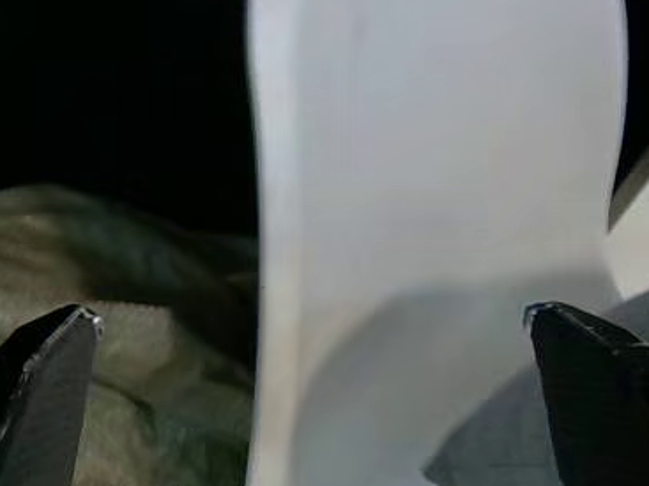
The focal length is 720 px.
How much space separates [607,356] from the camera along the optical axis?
9.4cm

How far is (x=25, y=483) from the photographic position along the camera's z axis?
8.1 cm

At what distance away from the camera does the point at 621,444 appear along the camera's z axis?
0.293ft

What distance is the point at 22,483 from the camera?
80mm

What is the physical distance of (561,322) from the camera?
108 mm

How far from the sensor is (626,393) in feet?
0.29

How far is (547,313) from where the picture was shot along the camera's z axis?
11.4cm

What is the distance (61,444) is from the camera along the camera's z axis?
0.09 meters
